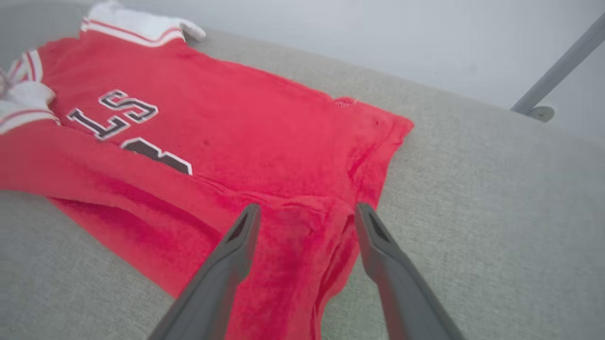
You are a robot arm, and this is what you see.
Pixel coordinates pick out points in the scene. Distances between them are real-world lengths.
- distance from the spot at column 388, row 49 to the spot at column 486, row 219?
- 35.7 cm.
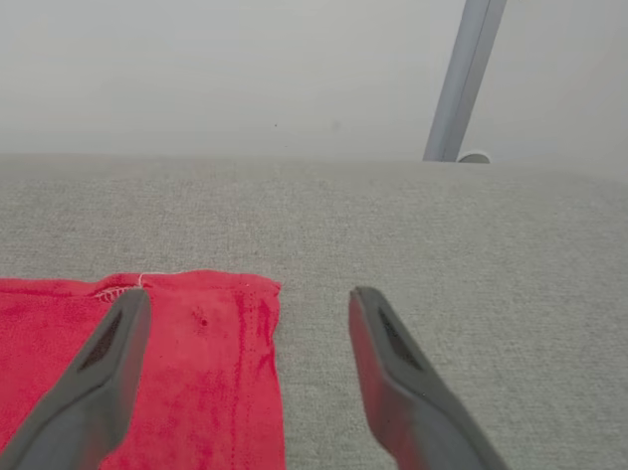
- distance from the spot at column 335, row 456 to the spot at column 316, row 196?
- 17.4 cm.
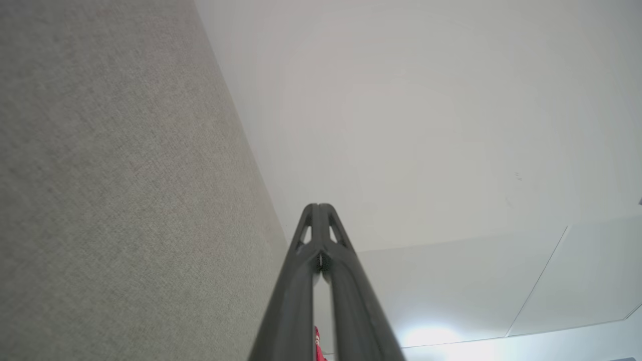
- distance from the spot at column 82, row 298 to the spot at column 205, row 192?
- 13.5 cm.
